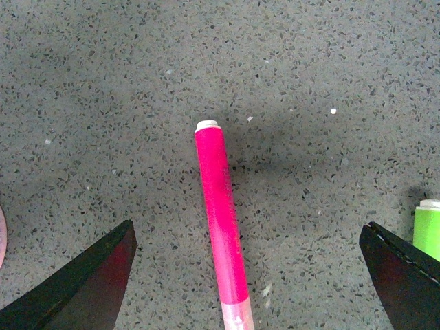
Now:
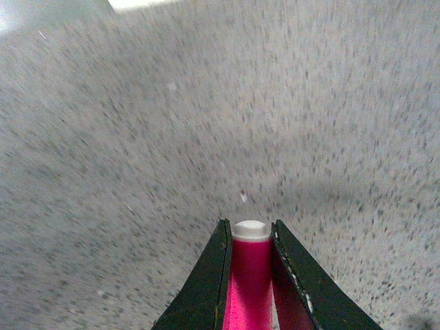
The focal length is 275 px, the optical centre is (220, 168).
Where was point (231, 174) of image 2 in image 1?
[246, 58]
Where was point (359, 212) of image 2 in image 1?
[371, 94]
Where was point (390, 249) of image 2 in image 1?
[398, 128]
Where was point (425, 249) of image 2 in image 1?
[431, 128]
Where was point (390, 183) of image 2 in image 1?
[403, 67]
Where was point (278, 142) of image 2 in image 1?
[294, 27]
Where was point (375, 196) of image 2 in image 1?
[387, 80]
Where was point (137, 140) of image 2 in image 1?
[149, 25]
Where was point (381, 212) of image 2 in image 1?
[392, 94]
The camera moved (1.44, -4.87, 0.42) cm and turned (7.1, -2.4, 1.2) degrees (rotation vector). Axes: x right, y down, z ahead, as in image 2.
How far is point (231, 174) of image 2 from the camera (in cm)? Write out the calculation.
Same point in image 1: (246, 58)
Lens distortion: small
With the camera's turn undone = (246, 58) rotated by (-7.1, 2.4, -1.2) degrees = (255, 95)
Parallax in y = 95 - 174 = -79 px
Pixels from centre = 95 - 168 = -73 px
Depth = (focal length * move down - pixels from centre * move ahead) / parallax = (275 * (-4.87) - (-73) * 0.42) / (-79) = (-1339.25 - (-30.66)) / (-79) = -1308.59 / (-79) = 16.6 cm
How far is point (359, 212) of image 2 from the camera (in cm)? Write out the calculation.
Same point in image 1: (371, 94)
Lens distortion: small
With the camera's turn undone = (371, 94) rotated by (-7.1, 2.4, -1.2) degrees = (381, 125)
Parallax in y = 125 - 212 = -87 px
Pixels from centre = 125 - 168 = -43 px
Depth = (focal length * move down - pixels from centre * move ahead) / parallax = (275 * (-4.87) - (-43) * 0.42) / (-87) = (-1339.25 - (-18.06)) / (-87) = -1321.19 / (-87) = 15.2 cm
